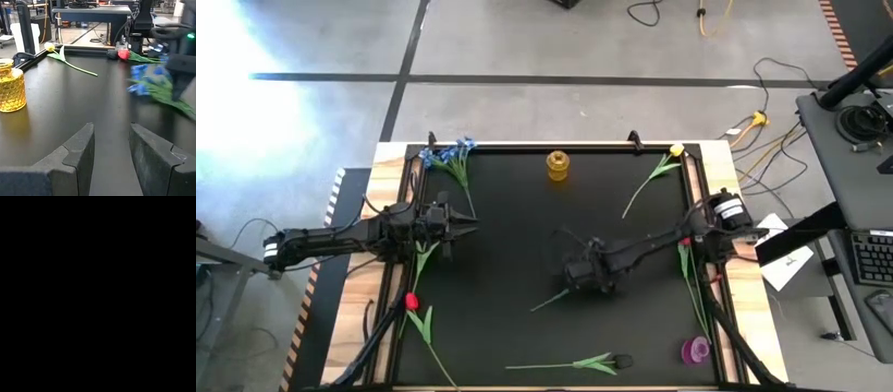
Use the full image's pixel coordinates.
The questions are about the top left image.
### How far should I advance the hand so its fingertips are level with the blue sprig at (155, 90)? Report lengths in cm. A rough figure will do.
Still 30 centimeters.

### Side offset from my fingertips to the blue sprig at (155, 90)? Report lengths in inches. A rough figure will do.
I'd say 5 inches right.

